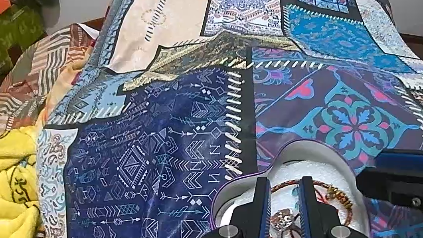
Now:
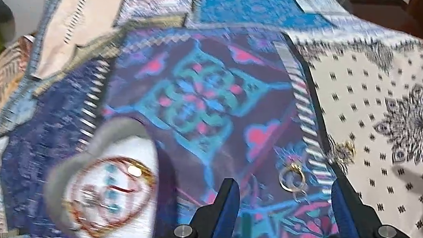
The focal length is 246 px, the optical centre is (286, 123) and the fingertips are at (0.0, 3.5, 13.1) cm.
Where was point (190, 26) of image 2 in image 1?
[308, 53]
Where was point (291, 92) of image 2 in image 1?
[420, 133]
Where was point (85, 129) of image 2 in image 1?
[231, 144]
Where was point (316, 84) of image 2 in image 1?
out of view
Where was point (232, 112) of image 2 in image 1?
[385, 145]
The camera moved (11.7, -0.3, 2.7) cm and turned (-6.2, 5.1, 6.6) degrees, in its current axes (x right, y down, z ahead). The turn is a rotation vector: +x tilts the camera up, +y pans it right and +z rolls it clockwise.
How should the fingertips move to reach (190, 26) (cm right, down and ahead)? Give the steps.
In image 1: (308, 53)
Lens distortion: too large to triangulate
Depth: about 28.8 cm
Right of the camera: about -12.7 cm
Down from the camera: about -12.8 cm
Offset = (right, down, depth) - fingertips = (-12.7, -12.8, 28.8) - (0.0, 3.5, 13.1) = (-12.7, -16.3, 15.7) cm
Is that point where the fingertips would close? no
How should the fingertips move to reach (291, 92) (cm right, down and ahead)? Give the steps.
In image 1: (420, 133)
Lens distortion: too large to triangulate
Depth: about 22.0 cm
Right of the camera = (x - centre x) * depth / focal length = (291 - 286) * 22.0 / 246 = 0.4 cm
Down from the camera = (y - centre y) * depth / focal length = (92 - 123) * 22.0 / 246 = -2.8 cm
Offset = (right, down, depth) - fingertips = (0.4, -2.8, 22.0) - (0.0, 3.5, 13.1) = (0.4, -6.3, 8.9) cm
Is that point where the fingertips would close? no
